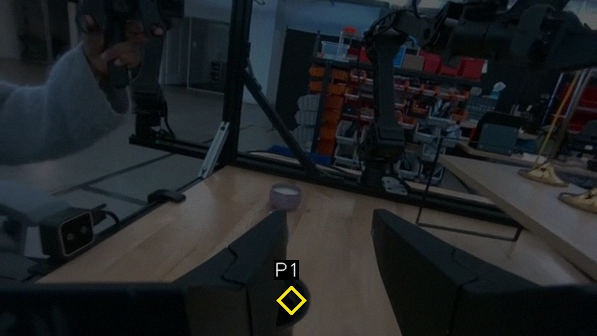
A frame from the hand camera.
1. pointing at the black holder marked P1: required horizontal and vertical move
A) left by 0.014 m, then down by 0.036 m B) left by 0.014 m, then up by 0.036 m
A
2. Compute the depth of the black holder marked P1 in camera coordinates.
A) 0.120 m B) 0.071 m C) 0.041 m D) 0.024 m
A
